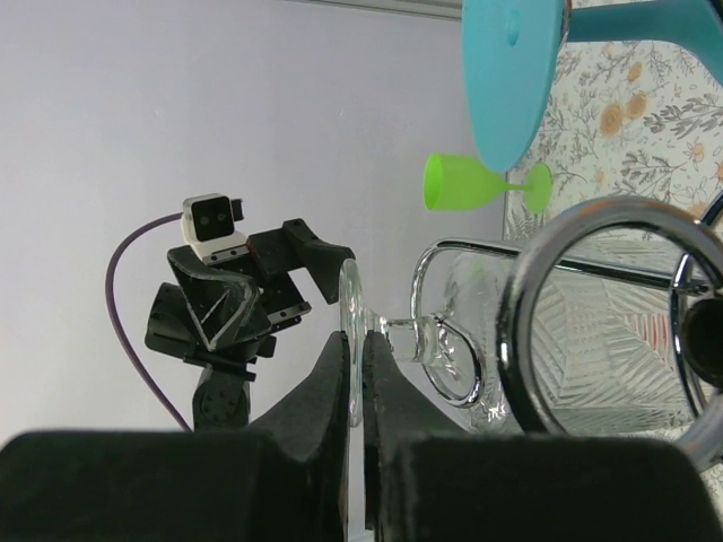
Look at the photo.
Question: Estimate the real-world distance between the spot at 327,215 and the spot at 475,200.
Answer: 28.2 centimeters.

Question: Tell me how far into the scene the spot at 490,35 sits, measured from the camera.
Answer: 14.1 centimeters.

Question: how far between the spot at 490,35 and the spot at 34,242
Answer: 86.4 centimeters.

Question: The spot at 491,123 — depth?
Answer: 14.8 centimeters.

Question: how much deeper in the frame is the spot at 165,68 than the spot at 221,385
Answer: 29.0 centimeters.

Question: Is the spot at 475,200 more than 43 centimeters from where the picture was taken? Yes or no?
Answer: Yes.

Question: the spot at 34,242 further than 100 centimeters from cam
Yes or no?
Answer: No.

